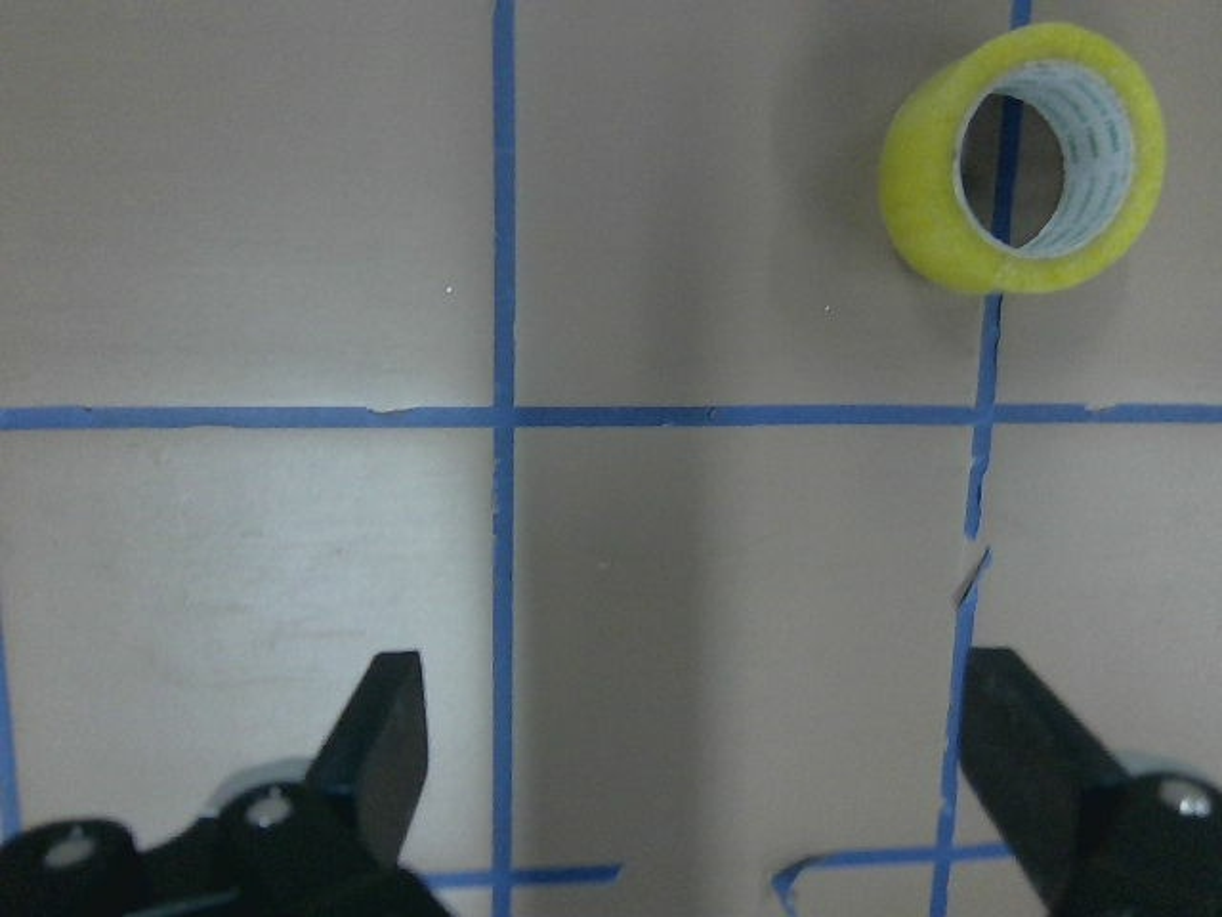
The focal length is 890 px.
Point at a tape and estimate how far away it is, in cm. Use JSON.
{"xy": [1093, 94], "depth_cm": 38.8}
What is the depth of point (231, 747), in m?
0.439
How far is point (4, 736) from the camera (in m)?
0.427
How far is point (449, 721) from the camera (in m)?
0.448
